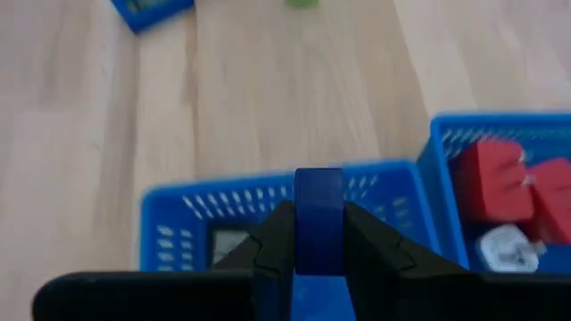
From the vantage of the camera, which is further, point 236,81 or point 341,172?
point 236,81

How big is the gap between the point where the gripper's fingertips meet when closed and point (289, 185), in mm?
49

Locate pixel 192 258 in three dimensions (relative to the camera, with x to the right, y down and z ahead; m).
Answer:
(-0.058, 0.059, 0.175)

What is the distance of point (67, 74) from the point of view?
235 mm

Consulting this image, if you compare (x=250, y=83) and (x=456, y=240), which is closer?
(x=456, y=240)

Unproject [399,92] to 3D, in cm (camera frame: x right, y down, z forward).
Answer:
(9.4, -5.9, 24.1)

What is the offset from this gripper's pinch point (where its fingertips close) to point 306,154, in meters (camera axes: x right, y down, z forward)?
(0.004, -0.024, 0.111)

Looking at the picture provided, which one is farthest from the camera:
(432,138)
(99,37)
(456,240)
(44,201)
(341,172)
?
(99,37)

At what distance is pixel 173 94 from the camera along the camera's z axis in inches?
9.16

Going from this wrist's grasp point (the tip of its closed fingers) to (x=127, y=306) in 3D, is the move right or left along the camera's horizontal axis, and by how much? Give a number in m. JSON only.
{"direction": "left", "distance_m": 0.030}

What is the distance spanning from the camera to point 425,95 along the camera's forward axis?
240 mm

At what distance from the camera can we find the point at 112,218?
200mm

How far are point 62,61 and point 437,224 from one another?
12.18 inches

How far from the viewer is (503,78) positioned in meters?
0.249

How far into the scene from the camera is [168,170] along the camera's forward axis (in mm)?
212

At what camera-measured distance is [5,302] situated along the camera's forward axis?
18.2 centimetres

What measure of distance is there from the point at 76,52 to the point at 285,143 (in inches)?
7.71

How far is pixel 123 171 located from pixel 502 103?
0.309 m

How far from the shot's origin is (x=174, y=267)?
6.20 inches

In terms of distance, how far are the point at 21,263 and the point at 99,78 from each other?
0.475 feet

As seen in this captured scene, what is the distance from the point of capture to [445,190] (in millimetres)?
157

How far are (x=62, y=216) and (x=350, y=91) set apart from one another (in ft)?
0.770

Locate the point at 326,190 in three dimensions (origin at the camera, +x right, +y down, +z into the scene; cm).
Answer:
(1.3, 0.9, 9.2)

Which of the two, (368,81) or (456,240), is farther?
(368,81)

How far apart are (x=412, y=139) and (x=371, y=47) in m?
0.091

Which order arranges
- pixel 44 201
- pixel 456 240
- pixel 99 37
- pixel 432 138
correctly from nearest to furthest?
pixel 456 240, pixel 432 138, pixel 44 201, pixel 99 37

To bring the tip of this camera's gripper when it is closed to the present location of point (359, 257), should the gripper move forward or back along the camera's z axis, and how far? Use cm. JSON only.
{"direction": "back", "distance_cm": 3.1}
